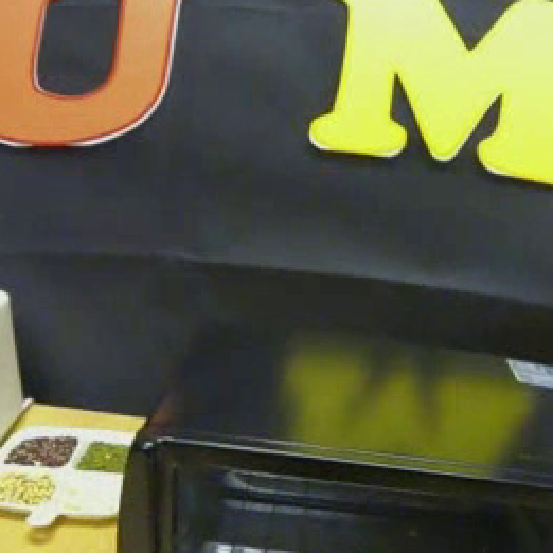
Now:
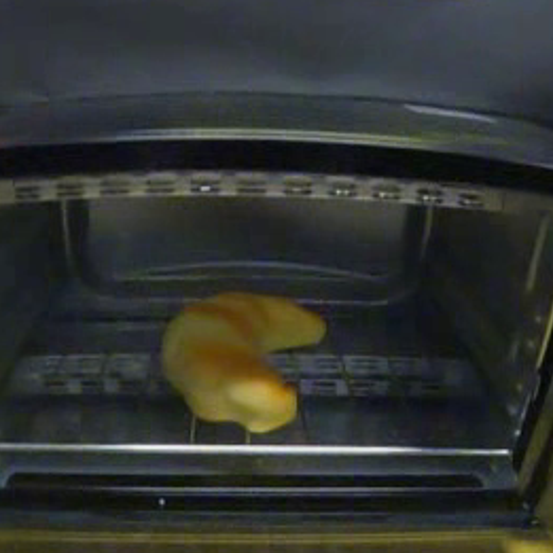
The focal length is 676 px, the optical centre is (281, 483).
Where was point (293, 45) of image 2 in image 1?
[413, 234]
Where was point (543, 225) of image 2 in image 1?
out of view
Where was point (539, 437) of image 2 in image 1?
out of view
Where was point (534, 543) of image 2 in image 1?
out of view
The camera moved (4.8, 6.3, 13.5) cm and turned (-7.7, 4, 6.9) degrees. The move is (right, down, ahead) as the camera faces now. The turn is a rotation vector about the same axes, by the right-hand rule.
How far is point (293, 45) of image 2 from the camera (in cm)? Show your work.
In image 1: (413, 234)
Lens distortion: too large to triangulate
Estimated depth: about 53.3 cm
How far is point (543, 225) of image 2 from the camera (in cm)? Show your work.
In image 1: out of view, so can't triangulate
Estimated depth: about 22.4 cm
